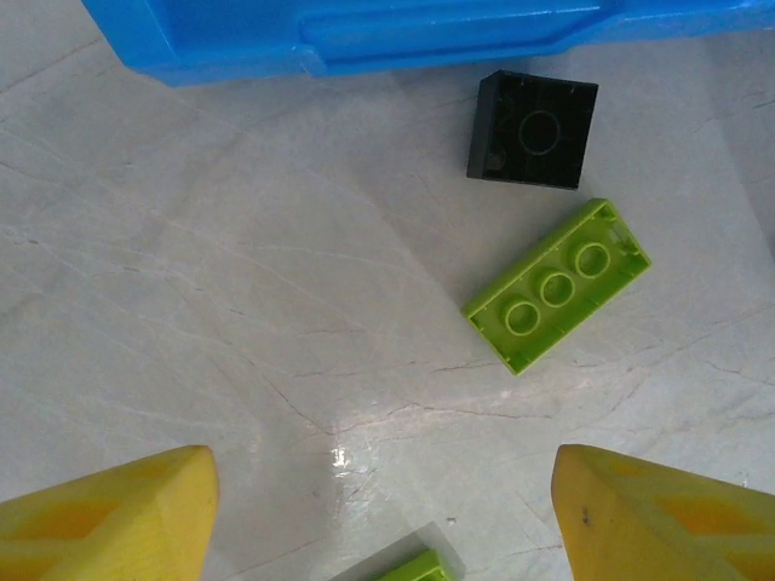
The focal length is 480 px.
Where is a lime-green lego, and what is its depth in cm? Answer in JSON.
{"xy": [590, 257], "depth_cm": 17.2}
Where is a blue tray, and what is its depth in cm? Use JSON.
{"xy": [176, 41], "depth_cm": 9.8}
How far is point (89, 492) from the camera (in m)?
0.071
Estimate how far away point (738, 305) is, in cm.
19.3
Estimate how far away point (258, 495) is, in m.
0.194
